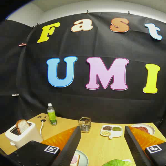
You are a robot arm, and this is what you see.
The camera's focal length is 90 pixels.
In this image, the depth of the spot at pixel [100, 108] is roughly 740 mm.
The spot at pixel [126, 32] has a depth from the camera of 672 mm.
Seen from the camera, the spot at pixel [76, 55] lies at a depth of 787 mm.
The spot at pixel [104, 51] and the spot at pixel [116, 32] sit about 268 mm from each other.
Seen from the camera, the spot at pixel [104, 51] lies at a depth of 719 mm.
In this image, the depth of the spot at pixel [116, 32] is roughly 696 mm.
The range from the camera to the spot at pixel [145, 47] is 630 mm.
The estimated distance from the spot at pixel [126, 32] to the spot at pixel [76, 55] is 538 mm.
